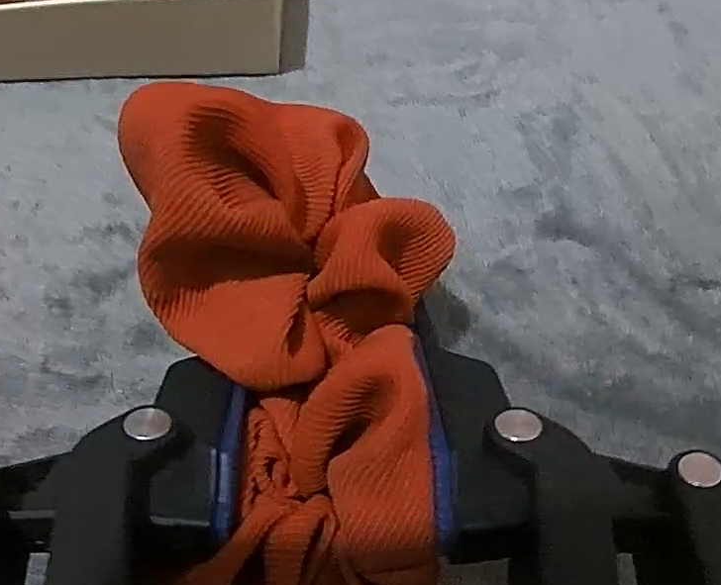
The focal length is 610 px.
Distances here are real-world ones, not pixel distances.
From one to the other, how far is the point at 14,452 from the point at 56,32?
5.52 inches

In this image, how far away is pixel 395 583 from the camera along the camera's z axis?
7.5 centimetres

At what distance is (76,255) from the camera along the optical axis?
0.504 ft

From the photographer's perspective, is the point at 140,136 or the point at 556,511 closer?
the point at 556,511

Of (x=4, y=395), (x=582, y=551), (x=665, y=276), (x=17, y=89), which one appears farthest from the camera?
(x=17, y=89)

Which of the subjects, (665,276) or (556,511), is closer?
(556,511)

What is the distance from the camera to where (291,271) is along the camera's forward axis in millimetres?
93

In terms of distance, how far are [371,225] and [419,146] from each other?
9.1cm

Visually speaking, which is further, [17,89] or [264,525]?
[17,89]

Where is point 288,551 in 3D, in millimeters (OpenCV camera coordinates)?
(-8, 34, 73)

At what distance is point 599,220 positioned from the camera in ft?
0.525

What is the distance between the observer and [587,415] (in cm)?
13.4

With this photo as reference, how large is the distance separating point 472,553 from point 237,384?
41 millimetres

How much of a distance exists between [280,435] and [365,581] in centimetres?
2.4

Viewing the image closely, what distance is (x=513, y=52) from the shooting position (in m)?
0.204

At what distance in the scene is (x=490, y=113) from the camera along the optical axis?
0.185 meters

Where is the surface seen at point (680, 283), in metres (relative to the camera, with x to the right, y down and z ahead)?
(0.086, 0.001, 0.150)

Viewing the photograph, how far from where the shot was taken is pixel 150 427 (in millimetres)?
78

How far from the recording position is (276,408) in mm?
89

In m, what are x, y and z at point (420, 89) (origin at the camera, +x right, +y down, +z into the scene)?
(0.020, -0.066, 0.193)

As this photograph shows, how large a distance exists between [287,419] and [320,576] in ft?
0.077

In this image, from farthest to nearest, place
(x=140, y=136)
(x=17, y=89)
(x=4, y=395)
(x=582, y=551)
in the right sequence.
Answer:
1. (x=17, y=89)
2. (x=4, y=395)
3. (x=140, y=136)
4. (x=582, y=551)

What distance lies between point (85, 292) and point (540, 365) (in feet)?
0.373
